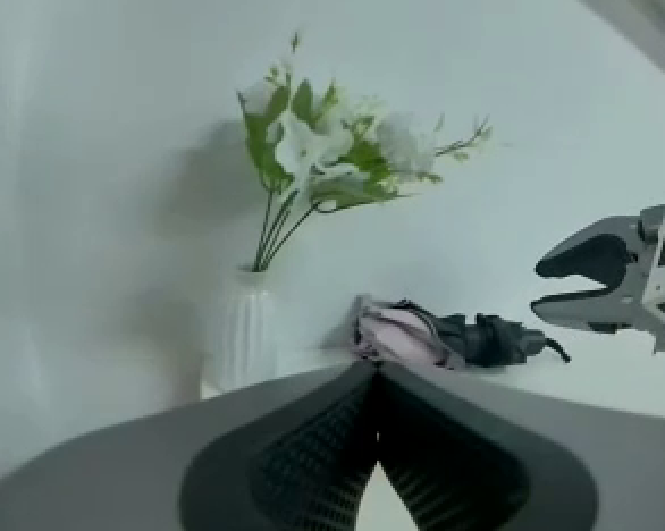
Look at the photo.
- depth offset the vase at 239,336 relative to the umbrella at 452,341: -72mm
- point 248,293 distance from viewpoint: 298mm
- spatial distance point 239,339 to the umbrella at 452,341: 228mm
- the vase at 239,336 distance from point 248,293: 40mm
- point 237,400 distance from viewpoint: 93mm
